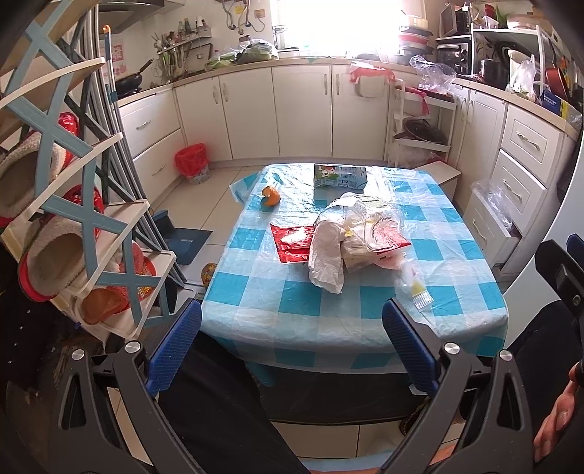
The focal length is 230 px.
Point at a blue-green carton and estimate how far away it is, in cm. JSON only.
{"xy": [339, 176], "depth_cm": 48.7}
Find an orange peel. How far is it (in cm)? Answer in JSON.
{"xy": [271, 196], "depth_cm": 46.8}
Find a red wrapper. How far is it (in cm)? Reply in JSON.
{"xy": [292, 242], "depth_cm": 31.5}
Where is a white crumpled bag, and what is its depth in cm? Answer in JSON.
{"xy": [327, 255], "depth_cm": 31.3}
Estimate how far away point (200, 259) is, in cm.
97.3
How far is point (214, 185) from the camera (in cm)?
147.7
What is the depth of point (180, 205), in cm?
133.0
